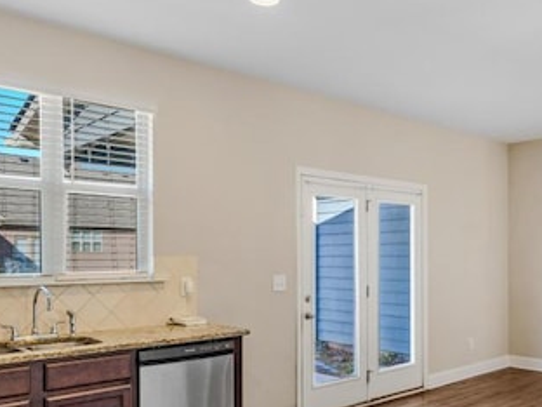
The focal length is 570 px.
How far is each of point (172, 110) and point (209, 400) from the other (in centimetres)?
202

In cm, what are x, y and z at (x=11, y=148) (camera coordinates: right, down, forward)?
(-150, -31, 352)

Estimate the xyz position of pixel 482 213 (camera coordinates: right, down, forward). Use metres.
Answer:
(2.54, 0.12, 6.66)

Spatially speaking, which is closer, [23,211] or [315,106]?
[23,211]

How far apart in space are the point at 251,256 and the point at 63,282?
144cm

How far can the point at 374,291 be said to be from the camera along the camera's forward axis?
210 inches

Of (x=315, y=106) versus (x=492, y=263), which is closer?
(x=315, y=106)

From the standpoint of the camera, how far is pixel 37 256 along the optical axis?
3.53 metres

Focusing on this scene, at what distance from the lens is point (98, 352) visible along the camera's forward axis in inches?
123

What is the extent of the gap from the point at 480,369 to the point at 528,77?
11.7 feet

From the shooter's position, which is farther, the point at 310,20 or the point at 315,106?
the point at 315,106

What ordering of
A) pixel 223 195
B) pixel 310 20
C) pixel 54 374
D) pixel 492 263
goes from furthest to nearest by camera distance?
pixel 492 263 → pixel 223 195 → pixel 310 20 → pixel 54 374

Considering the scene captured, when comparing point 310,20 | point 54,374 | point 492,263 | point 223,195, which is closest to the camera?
point 54,374

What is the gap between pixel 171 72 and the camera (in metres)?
4.21

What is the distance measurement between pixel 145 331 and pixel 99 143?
1241 mm

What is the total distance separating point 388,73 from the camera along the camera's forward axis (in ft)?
14.7

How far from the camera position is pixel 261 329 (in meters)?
4.49

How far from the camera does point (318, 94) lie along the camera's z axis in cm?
507

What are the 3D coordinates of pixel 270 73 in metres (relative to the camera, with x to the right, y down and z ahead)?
(0.01, -0.99, 4.55)

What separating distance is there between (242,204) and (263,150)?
0.49 metres

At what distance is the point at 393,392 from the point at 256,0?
3894mm

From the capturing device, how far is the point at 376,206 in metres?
5.45

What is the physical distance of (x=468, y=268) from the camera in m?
6.40
